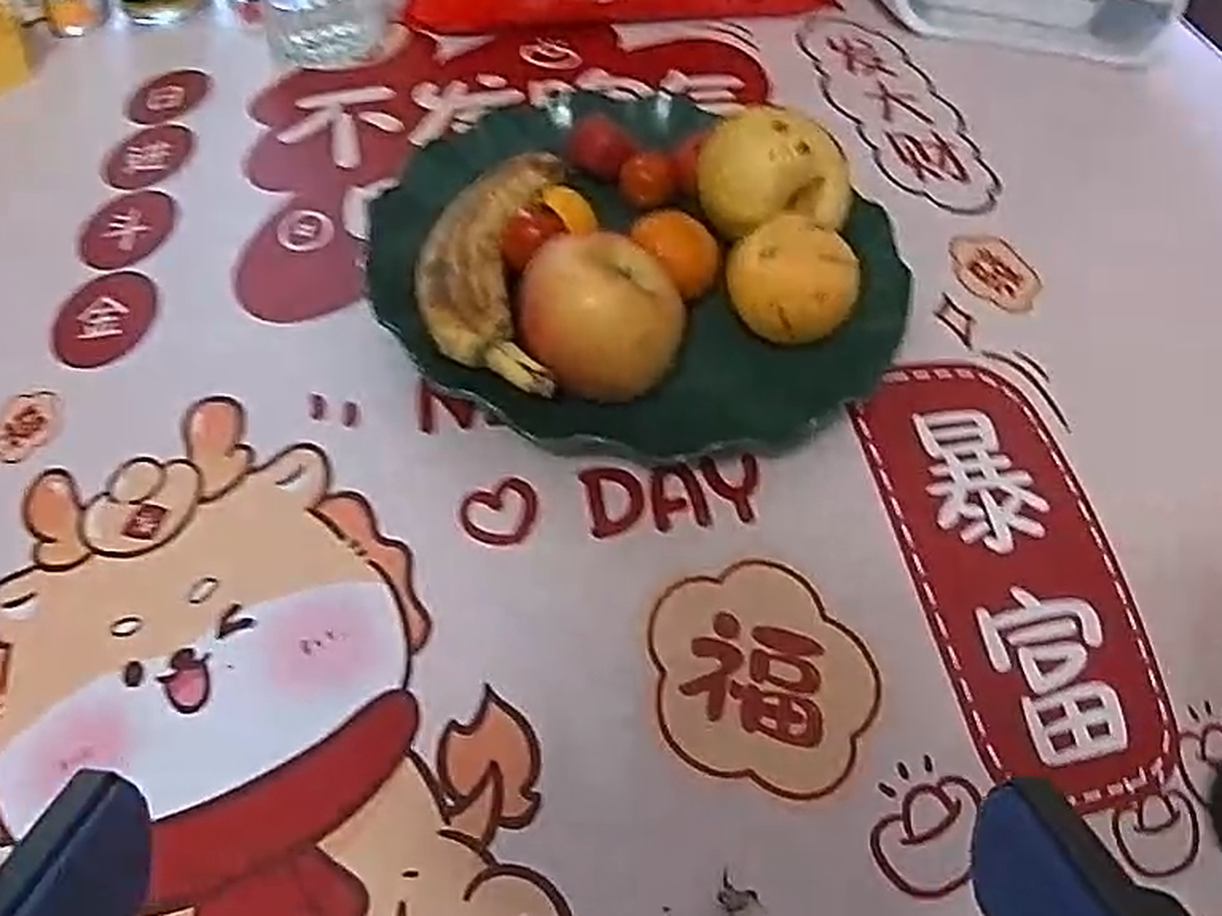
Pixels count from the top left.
Looking at the apple at pixel 604,319, how wide is it? Round it. Tell me briefly.
It measures about 0.06m.
i need the depth for the apple at pixel 604,319
Round it. Tell me briefly.
It's 0.35m away.
How far off is the green plate at pixel 736,392 from whoever took this picture? Round it. Tell me briefly.
Approximately 0.39m.
